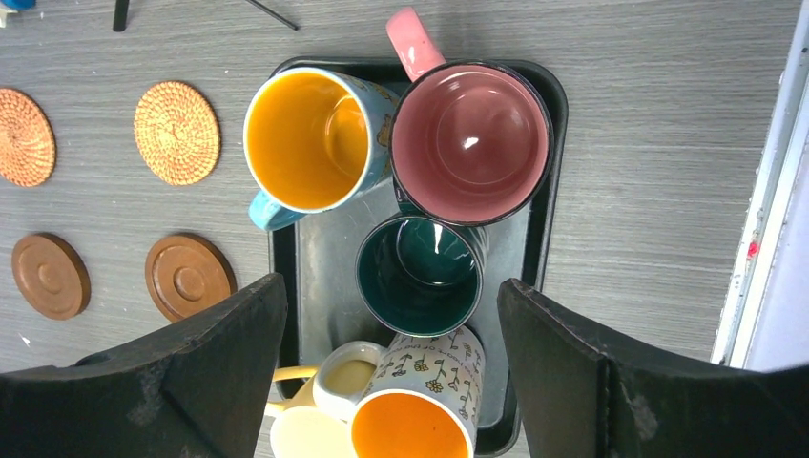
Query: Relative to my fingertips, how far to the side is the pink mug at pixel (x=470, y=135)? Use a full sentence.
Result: Relative to the jaws, the side-to-side position of the pink mug at pixel (x=470, y=135) is 5.9 centimeters right.
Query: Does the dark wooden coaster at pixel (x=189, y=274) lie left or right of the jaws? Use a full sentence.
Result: To bring the tool in line with the dark wooden coaster at pixel (x=189, y=274), nudge it left.
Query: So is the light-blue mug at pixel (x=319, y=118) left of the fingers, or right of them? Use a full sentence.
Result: With the gripper as reference, the light-blue mug at pixel (x=319, y=118) sits to the left.
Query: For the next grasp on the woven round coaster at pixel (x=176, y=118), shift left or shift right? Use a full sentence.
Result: With respect to the fingers, the woven round coaster at pixel (x=176, y=118) is located on the left.
